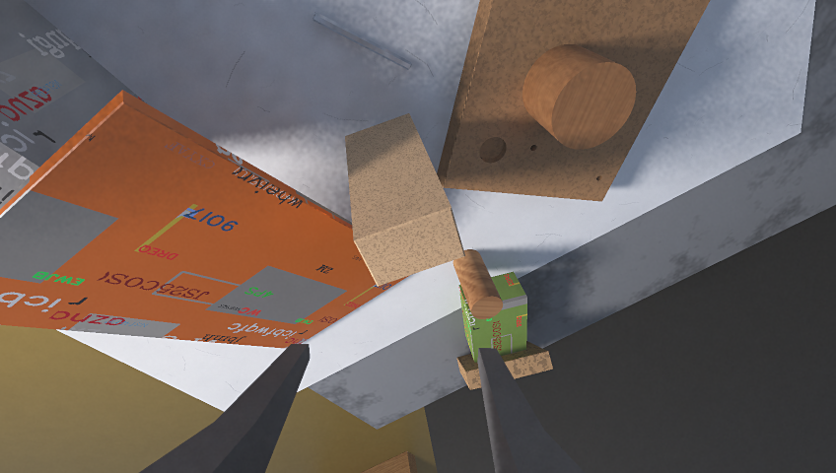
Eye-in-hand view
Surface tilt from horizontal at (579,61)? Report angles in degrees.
90

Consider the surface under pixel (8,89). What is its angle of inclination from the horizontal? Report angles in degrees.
90

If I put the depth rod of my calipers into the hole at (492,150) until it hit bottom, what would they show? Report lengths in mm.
6

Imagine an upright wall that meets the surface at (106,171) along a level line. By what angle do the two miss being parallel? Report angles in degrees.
66

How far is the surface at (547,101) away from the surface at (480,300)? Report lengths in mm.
154

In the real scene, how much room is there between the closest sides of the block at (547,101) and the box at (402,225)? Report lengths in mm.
15

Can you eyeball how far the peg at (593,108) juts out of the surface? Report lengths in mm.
43

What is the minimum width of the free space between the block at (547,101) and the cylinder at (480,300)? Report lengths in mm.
70

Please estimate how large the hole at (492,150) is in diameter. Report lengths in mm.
19

